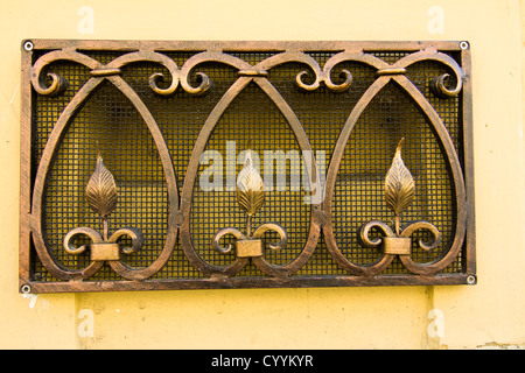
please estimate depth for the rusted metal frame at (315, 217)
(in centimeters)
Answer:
about 69.8 centimeters
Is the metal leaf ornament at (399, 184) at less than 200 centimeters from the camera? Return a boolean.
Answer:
true
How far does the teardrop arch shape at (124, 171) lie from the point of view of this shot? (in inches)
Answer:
about 28.4 inches
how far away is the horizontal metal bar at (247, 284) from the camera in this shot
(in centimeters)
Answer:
about 69.7 centimeters
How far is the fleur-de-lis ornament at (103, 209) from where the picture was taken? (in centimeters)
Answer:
about 68.5 centimeters
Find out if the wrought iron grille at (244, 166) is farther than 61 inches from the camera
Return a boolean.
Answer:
false
